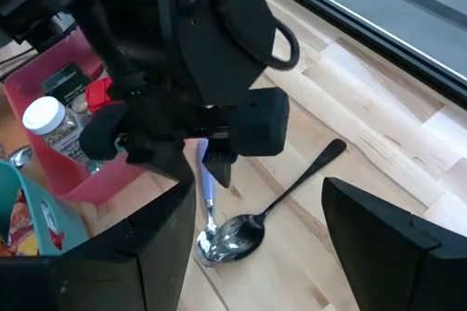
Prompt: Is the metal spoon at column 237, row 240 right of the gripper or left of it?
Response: For the metal spoon at column 237, row 240, it's left.

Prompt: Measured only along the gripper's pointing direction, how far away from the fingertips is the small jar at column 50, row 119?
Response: 22.8 cm along the approach axis.

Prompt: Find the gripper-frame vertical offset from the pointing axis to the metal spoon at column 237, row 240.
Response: Shift 15.4 cm down.

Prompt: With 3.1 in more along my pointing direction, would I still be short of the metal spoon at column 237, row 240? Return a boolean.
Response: true

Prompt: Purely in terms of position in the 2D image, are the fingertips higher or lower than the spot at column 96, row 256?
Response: In the 2D image, the fingertips appear higher than the spot at column 96, row 256.

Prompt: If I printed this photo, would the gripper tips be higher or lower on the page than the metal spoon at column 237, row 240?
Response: In the photo, the gripper tips appear higher than the metal spoon at column 237, row 240.

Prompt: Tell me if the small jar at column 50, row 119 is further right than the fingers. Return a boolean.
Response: false

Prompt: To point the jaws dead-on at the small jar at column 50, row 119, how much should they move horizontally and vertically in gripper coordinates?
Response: It's 22.2 cm left and 3.6 cm down.

